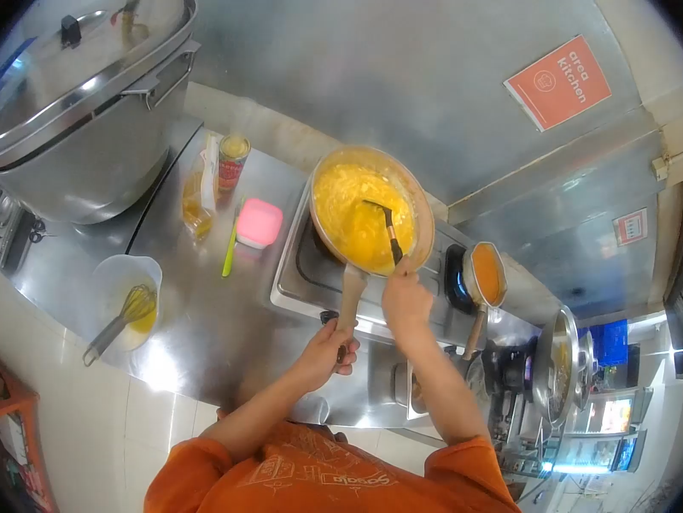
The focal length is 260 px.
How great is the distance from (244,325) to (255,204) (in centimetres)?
30.0

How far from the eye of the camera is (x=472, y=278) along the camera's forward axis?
2.167 feet

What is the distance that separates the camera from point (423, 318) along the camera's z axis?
1.189 ft

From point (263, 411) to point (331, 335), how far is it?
156 mm

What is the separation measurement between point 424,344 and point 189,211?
0.49 m

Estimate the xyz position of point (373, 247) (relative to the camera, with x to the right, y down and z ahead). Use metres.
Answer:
(0.071, -0.019, 0.572)

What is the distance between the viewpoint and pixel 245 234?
580 millimetres

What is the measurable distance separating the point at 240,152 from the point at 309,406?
631 millimetres

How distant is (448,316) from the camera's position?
70.3 centimetres

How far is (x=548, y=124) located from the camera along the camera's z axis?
0.49 m

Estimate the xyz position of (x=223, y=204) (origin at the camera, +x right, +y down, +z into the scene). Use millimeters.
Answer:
(-327, -145, 666)

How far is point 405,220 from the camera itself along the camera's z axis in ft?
2.04

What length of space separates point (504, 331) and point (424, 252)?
0.83 m

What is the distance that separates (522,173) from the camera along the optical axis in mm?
722

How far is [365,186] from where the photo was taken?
1.939 ft

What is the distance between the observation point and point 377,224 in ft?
1.93

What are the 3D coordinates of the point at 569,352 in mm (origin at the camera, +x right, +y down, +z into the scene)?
(1133, 467, 861)
